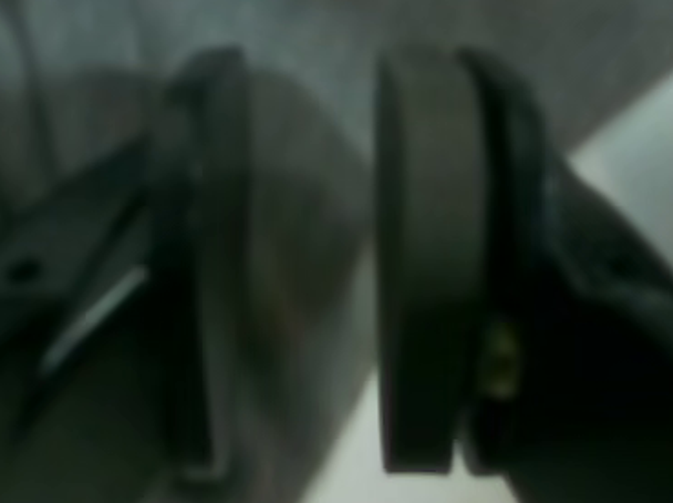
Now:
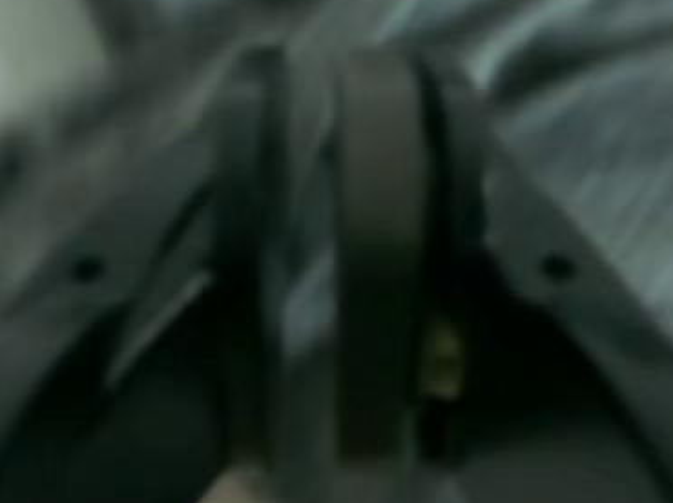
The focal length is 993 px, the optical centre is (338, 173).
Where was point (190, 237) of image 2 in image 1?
on the gripper
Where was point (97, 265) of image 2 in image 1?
on the gripper
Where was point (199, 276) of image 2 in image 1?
on the gripper
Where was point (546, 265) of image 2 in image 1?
on the gripper
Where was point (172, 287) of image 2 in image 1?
on the gripper
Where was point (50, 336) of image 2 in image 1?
on the gripper
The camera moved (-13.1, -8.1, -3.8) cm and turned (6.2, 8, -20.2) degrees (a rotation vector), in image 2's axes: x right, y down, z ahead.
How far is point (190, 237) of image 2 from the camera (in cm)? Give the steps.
Match in image 1: it moves with the camera, so can't triangulate
Depth by eye: about 9.1 cm
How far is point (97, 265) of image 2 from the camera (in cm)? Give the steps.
Match in image 1: it moves with the camera, so can't triangulate
Depth by eye: about 8.7 cm
